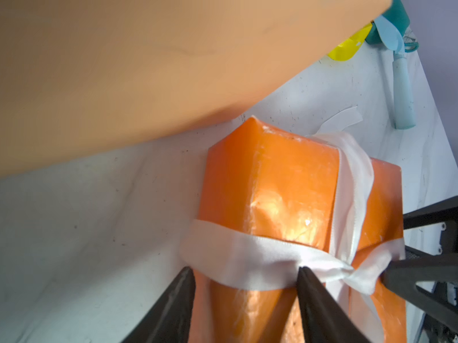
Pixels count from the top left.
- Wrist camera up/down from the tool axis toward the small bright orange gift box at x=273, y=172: up
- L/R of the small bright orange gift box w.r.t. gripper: right
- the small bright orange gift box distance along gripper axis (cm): 2
